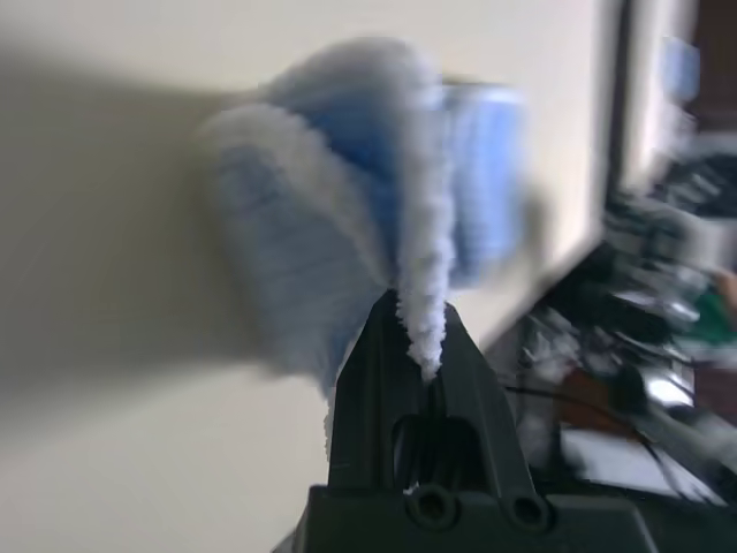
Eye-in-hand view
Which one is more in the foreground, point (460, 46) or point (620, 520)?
Point (620, 520) is closer.
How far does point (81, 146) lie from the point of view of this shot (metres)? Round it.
0.14 m, roughly.
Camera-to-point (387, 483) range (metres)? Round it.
0.07 m.
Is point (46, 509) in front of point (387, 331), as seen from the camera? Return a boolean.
false
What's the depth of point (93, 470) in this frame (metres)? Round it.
Its depth is about 0.16 m.
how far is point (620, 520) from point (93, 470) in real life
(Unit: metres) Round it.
Somewhere around 0.16 m.
